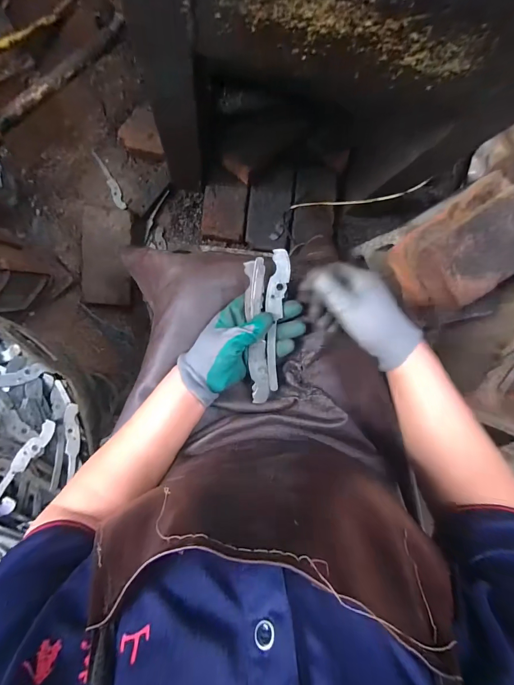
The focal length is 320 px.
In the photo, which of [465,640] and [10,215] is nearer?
[465,640]

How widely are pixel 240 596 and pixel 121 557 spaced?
85 mm

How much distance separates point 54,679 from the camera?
16.6cm

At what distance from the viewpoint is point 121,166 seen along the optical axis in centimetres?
82.9

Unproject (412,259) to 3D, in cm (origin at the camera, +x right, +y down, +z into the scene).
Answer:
(25.0, -13.5, 50.6)

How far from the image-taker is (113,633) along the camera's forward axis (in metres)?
0.181

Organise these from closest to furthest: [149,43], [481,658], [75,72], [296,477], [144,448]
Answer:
[481,658] → [296,477] → [144,448] → [149,43] → [75,72]

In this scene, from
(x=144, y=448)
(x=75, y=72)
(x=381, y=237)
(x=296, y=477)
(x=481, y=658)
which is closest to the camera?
(x=481, y=658)

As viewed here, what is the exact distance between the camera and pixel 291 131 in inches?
33.08

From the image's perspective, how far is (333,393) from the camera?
426 mm

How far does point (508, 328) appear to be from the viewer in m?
0.614

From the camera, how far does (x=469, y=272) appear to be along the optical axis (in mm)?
471

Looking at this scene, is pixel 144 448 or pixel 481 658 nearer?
pixel 481 658

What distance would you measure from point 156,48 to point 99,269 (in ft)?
1.690

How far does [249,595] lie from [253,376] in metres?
0.237

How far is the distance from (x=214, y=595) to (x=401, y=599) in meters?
0.108

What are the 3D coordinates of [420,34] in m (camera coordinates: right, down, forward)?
(0.185, -0.349, 0.345)

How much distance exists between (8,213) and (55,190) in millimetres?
131

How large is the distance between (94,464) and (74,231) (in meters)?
0.699

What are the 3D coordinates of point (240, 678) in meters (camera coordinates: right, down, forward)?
(-0.008, 0.169, 0.170)

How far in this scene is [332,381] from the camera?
0.425m

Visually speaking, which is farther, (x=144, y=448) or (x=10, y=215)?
(x=10, y=215)

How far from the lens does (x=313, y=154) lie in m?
0.861
